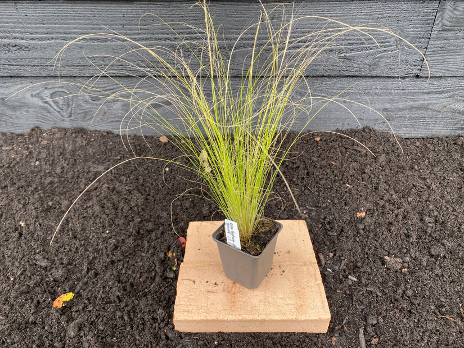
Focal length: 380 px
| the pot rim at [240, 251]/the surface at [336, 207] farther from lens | the surface at [336, 207] |
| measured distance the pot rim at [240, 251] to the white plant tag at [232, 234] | 2.9 cm |
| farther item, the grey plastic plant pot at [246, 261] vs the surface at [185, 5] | the surface at [185, 5] |
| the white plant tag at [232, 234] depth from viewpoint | 57.7 cm |
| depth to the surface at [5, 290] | 68.3 cm |
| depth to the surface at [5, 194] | 85.4 cm |
